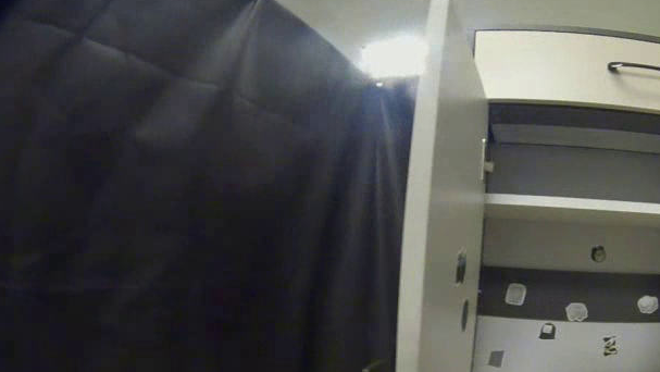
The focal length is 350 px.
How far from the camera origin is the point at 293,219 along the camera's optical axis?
2.900 ft

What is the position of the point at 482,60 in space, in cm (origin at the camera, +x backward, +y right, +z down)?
(-47.0, 21.5, -22.9)

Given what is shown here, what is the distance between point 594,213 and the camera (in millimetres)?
400

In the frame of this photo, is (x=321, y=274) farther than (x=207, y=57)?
Yes

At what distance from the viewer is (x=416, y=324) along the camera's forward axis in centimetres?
18.5

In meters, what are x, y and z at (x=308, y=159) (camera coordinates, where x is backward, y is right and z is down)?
(-0.928, -0.060, -0.080)

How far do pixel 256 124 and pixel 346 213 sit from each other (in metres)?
0.48

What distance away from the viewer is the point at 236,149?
2.356ft

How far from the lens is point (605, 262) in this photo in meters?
0.52

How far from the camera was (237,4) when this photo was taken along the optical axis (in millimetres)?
653

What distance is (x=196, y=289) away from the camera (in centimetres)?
62.3

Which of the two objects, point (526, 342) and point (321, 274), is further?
point (321, 274)

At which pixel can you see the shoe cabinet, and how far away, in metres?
(624,70), 0.357 metres

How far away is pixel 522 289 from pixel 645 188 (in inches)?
14.83

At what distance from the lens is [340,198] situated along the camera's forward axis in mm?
1071

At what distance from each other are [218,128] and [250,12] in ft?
1.01

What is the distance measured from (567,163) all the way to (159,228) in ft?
2.65

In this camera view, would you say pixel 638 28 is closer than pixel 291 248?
No
